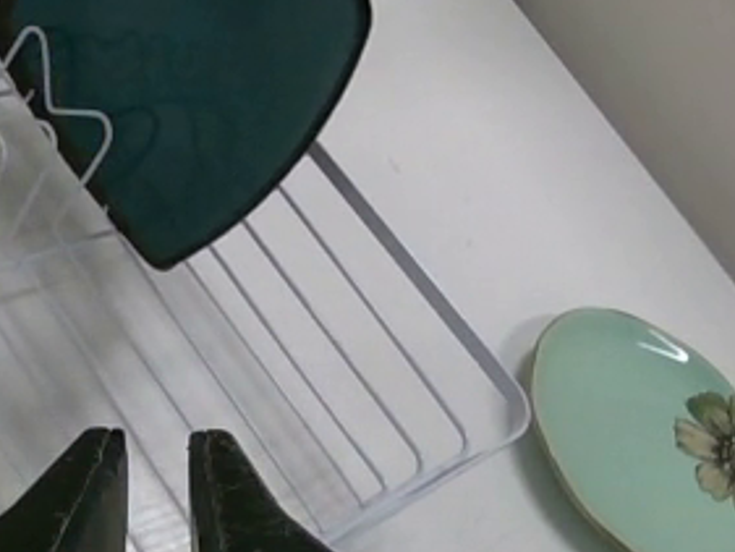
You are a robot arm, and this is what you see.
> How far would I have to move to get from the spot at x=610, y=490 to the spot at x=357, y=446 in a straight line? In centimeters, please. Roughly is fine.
approximately 17 cm
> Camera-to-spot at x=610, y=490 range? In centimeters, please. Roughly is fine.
approximately 63 cm
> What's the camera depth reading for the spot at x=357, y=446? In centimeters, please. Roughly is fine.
approximately 56 cm
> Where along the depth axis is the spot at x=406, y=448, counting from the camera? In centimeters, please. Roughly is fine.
approximately 58 cm
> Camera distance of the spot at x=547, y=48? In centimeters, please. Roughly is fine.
approximately 97 cm
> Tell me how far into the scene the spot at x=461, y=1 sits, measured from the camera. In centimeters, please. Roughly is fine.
approximately 94 cm
